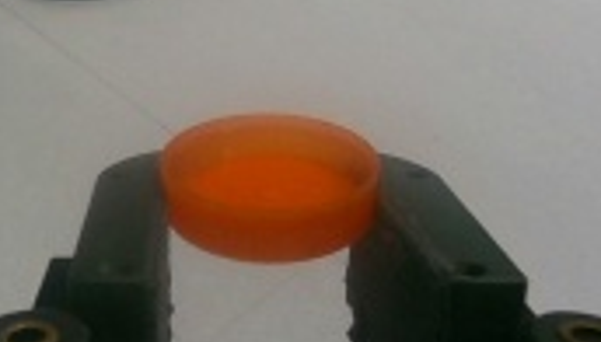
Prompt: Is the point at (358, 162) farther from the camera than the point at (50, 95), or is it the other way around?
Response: The point at (50, 95).

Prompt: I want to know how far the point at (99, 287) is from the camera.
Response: 72 mm.

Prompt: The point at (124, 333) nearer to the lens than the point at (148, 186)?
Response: Yes.

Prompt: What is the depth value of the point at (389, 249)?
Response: 90 mm.

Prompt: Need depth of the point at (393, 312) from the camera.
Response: 88 mm.

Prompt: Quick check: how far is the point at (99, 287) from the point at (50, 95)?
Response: 165 mm.

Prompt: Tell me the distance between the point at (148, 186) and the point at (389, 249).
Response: 31 mm.

